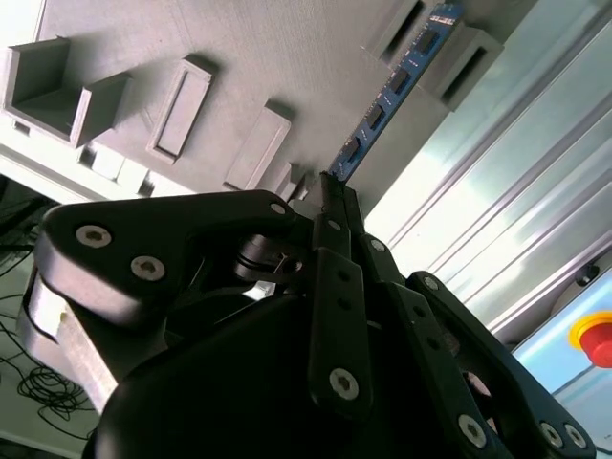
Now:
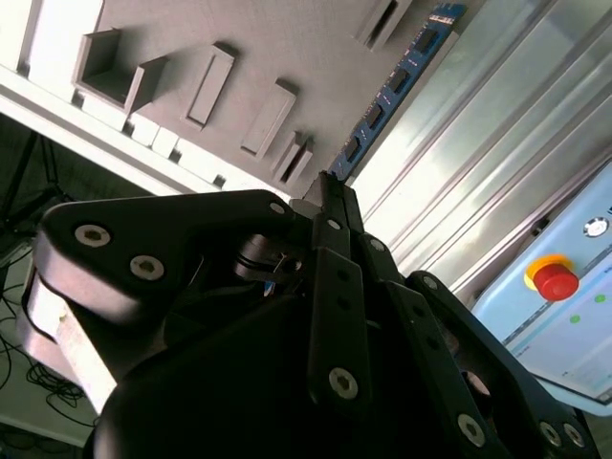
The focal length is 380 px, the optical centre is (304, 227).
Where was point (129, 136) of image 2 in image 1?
[89, 167]
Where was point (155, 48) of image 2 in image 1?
[113, 61]
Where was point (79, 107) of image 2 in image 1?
[27, 134]
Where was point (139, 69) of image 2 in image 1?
[84, 91]
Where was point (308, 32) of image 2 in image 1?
[306, 41]
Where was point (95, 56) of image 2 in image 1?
[30, 74]
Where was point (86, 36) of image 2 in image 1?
[13, 49]
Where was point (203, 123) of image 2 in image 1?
[175, 155]
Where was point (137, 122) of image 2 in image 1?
[98, 151]
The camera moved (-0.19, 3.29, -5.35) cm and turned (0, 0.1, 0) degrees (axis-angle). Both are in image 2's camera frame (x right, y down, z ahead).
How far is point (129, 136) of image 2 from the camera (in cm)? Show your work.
Same point in image 1: (89, 167)
Lens distortion: small
Without the rotation = (89, 167) rotated by (0, -0.1, 0) degrees = (88, 167)
Parallax in x = 88 - 129 = -41 px
Pixels from centre = 88 - 304 = -216 px
Depth = (focal length · move right - pixels from centre · move ahead) / parallax = (380 · (-0.19) - (-216) · (-5.35)) / (-41) = (-72.2 - 1155.6) / (-41) = -1227.8 / (-41) = 29.9 cm
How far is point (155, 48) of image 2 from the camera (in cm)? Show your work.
Same point in image 1: (113, 61)
Lens distortion: small
Without the rotation = (113, 61) rotated by (0, -0.1, 0) degrees = (112, 61)
Parallax in x = 112 - 155 = -43 px
Pixels from centre = 112 - 304 = -192 px
Depth = (focal length · move right - pixels from centre · move ahead) / parallax = (380 · (-0.19) - (-192) · (-5.35)) / (-43) = (-72.2 - 1027.2) / (-43) = -1099.4 / (-43) = 25.6 cm
